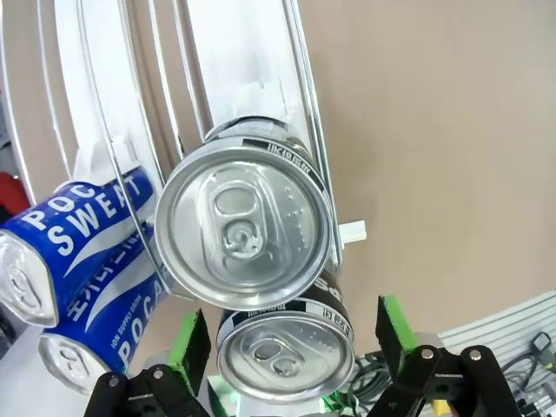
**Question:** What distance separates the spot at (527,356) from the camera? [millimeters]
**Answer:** 540mm

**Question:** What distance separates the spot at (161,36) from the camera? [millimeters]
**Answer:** 188mm

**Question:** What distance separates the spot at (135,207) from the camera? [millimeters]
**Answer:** 199mm

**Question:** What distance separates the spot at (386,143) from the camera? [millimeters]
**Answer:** 227mm

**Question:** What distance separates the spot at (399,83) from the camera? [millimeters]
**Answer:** 208mm

